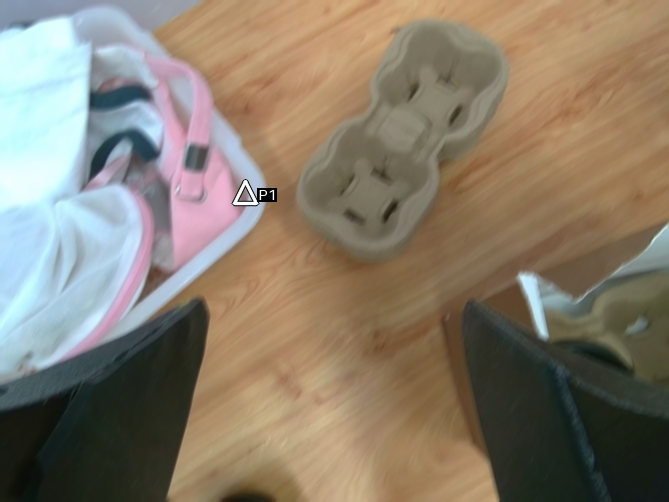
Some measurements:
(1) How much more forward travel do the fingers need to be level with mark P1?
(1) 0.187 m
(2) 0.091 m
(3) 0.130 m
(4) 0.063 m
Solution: 1
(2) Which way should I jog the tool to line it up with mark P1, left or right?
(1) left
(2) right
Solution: 1
